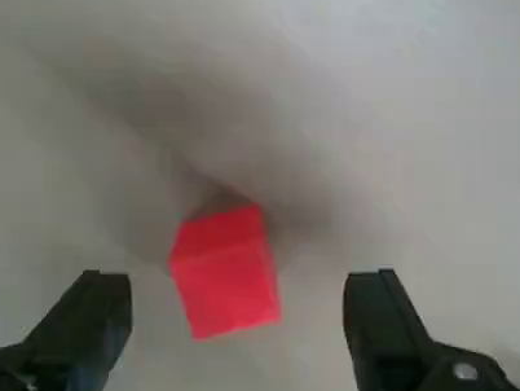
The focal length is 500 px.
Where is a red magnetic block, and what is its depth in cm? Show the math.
Pixel: (221, 264)
Opposite edges: (209, 216), (237, 329)
Size in the image = sqrt((237 - 209)**2 + (329 - 216)**2) = 116 px
Actual size ~ 4.5 cm
Distance = focal length * actual size / size in the image = 500 * 4.5 / 116 = 19.4 cm
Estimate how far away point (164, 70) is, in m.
0.198
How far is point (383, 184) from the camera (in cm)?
21.4
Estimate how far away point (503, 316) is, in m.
0.233
